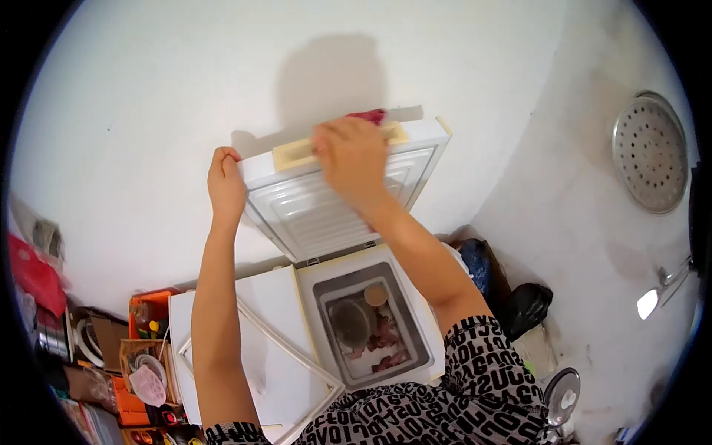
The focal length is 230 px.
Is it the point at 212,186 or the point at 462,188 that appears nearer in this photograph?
the point at 212,186

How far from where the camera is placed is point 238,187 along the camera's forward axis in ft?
0.96

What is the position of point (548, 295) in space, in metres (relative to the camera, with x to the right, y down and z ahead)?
(0.750, 0.297, 0.622)

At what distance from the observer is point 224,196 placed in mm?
281

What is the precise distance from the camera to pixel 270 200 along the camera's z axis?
1.177 ft

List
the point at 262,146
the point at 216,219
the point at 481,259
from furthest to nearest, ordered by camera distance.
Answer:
the point at 481,259 → the point at 262,146 → the point at 216,219

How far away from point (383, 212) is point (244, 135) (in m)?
0.31

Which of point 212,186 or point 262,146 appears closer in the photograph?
point 212,186

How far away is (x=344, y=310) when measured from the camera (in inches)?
38.18

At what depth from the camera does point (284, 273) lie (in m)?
0.73

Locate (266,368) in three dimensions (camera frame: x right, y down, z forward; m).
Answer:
(-0.270, 0.439, 0.534)

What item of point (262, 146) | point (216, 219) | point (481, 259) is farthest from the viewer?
point (481, 259)

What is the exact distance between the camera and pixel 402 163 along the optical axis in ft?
1.29

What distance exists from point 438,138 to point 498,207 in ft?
2.41

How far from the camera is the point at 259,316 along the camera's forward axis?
24.85 inches

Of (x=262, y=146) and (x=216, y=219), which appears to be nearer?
(x=216, y=219)

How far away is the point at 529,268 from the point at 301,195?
0.93 m

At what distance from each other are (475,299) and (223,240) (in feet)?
1.23

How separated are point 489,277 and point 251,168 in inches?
41.66

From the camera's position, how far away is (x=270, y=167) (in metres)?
0.32

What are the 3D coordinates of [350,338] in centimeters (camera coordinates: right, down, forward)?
(-3.4, 56.5, 98.2)

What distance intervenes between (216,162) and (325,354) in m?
0.61

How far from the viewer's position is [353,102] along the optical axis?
1.243 ft
